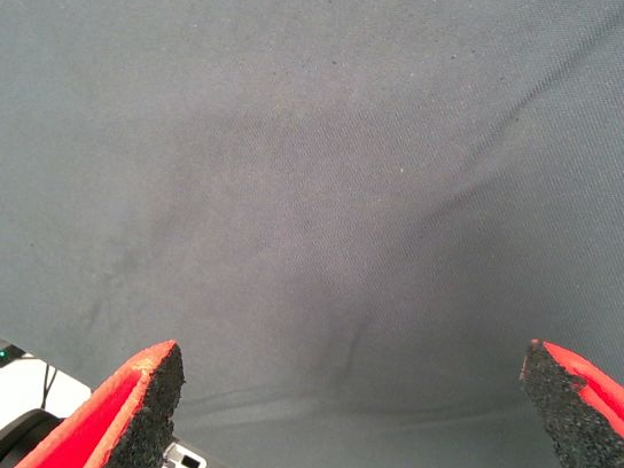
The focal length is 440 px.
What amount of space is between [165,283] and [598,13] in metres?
0.200

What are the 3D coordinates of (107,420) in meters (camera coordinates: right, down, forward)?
(-0.033, 0.030, 0.070)

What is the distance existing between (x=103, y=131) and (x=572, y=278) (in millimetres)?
203

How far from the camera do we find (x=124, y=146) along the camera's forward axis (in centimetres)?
19.2

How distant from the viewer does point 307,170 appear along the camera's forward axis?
18.2cm

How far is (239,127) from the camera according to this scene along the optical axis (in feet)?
0.598

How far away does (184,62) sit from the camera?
180 millimetres

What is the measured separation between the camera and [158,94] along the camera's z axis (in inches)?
7.26

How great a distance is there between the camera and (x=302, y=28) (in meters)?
0.171

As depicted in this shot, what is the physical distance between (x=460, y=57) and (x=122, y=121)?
0.454 feet

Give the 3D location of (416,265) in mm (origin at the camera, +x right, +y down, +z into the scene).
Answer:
(43, 13, 182)

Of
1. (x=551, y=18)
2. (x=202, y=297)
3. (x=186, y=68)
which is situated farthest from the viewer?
(x=202, y=297)

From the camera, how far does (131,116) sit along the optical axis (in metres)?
0.188

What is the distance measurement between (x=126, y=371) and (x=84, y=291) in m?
0.151

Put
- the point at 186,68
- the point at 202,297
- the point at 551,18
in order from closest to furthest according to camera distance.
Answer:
the point at 551,18 → the point at 186,68 → the point at 202,297

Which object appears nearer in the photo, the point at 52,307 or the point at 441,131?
the point at 441,131

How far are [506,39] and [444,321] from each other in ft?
0.363

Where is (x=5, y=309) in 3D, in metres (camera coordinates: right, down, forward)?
(-0.155, 0.038, 0.220)

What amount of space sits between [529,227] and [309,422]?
0.131m

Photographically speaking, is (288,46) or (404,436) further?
(404,436)

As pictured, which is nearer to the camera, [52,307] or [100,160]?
[100,160]

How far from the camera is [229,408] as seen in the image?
0.212 metres

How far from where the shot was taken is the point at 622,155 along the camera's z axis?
161mm
